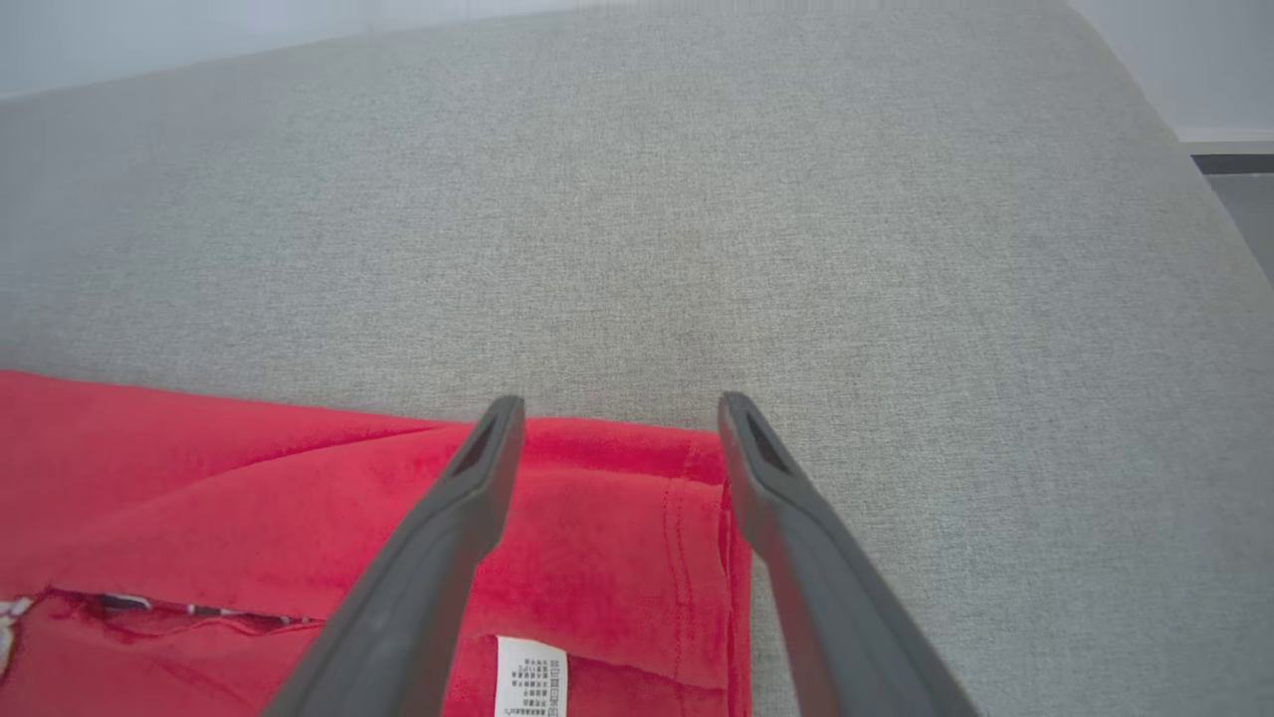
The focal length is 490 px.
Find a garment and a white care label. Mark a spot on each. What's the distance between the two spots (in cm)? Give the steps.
Garment: pixel (192, 501), depth ≈ 19.4 cm
White care label: pixel (532, 663), depth ≈ 17.2 cm
Offset across the image ≈ 15.5 cm
Depth offset = 19.4 − 17.2 = 2.2 cm
Total distance = √(offset across the image² + depth offset²) = √(15.5² + 2.2²) = 15.7 cm
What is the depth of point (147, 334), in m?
0.231
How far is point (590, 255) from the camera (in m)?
0.229
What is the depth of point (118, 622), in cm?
18.5
